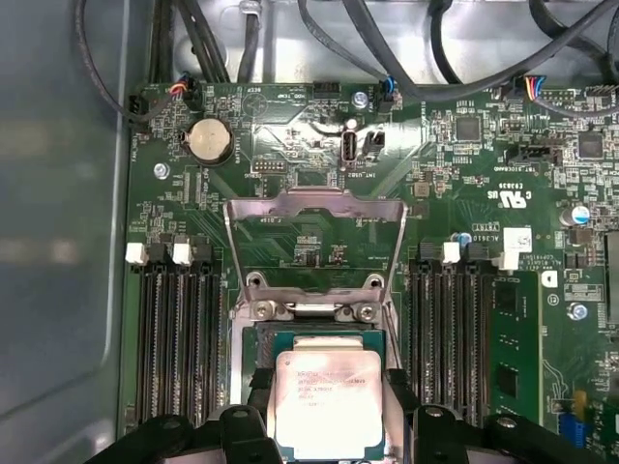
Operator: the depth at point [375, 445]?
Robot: Around 6.0 inches.
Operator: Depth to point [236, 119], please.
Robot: Its depth is about 7.3 inches.
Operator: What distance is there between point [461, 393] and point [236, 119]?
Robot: Looks like 6.5 inches.
